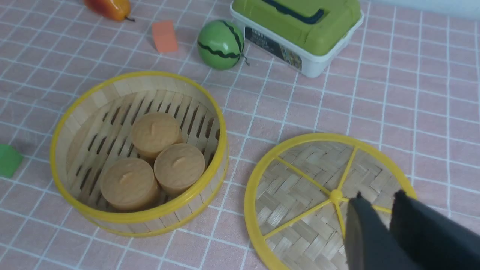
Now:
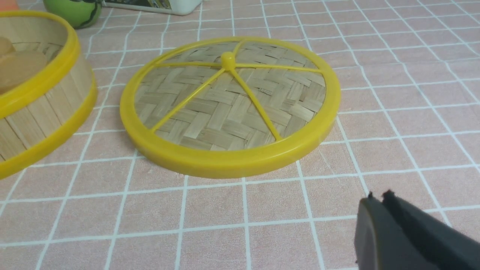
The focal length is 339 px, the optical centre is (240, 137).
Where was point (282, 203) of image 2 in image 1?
out of view
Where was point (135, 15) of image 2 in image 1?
[268, 62]
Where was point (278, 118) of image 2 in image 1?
hidden
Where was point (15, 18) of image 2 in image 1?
[179, 87]
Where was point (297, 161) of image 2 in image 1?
out of view
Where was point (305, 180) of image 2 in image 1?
out of view
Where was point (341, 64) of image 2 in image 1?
[436, 204]
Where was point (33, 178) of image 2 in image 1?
[178, 241]
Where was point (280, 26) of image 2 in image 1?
[395, 128]
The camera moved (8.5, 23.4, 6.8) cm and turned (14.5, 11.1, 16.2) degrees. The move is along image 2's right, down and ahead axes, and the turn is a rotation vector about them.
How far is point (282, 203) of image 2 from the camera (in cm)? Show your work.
In image 1: out of view, so can't triangulate
Depth by eye ≈ 27.4 cm
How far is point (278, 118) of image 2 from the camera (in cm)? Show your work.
In image 1: hidden, so can't triangulate
Depth by eye ≈ 31.8 cm
